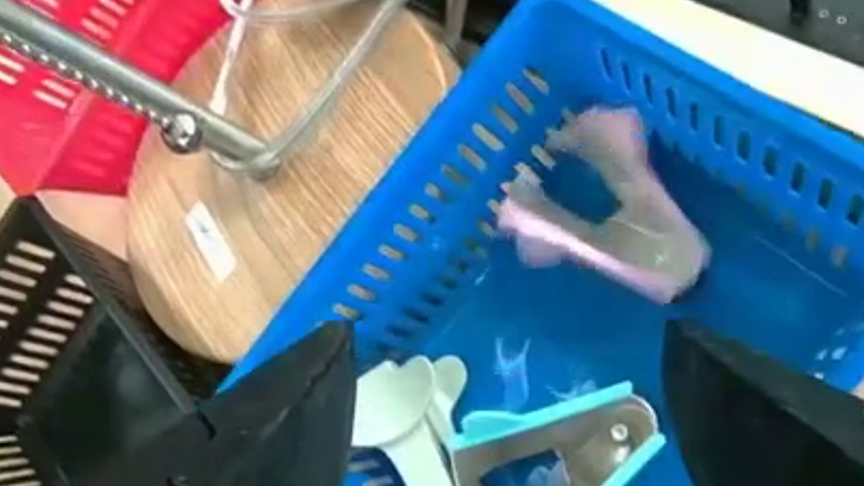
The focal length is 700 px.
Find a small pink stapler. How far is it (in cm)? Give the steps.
Location: (648, 248)
Opposite edges: (525, 261), (663, 187)
Size in the image = √((663 − 525)² + (261 − 187)²) = 157 px
Actual size ≈ 4.3 cm
Depth = focal length × actual size ÷ size in the image = 700 × 4.3 ÷ 157 = 19.2 cm
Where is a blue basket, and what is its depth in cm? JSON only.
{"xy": [839, 235], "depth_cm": 15.7}
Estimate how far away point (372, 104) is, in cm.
22.1
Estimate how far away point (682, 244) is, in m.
0.18
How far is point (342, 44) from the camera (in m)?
0.23
